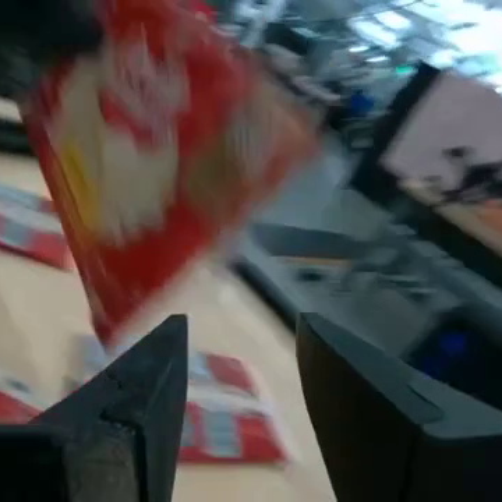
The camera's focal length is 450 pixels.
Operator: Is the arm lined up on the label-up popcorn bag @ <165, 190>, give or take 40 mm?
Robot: Yes
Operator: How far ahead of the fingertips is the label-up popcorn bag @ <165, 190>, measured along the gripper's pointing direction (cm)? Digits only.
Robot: 8.8
